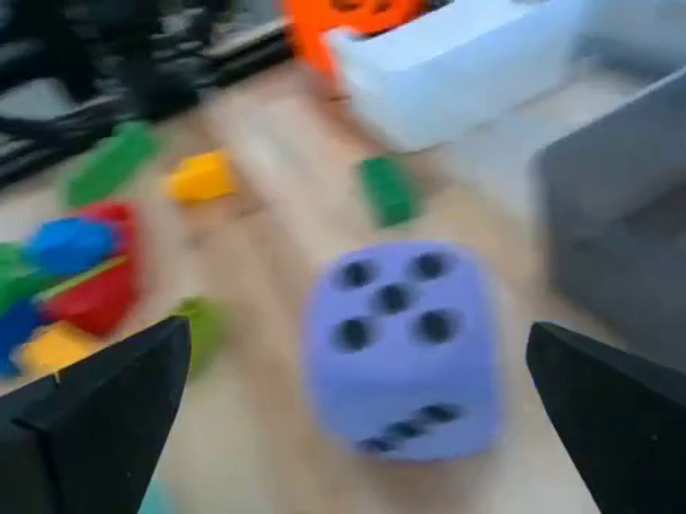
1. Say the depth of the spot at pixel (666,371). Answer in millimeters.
81 millimeters.
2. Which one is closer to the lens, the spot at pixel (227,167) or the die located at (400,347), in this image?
The die located at (400,347).
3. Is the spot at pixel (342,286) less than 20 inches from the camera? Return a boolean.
True
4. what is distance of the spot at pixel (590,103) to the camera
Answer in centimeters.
39.9 centimeters.
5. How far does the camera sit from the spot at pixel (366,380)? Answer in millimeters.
180 millimeters.
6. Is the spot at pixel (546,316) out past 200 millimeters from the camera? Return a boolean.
True
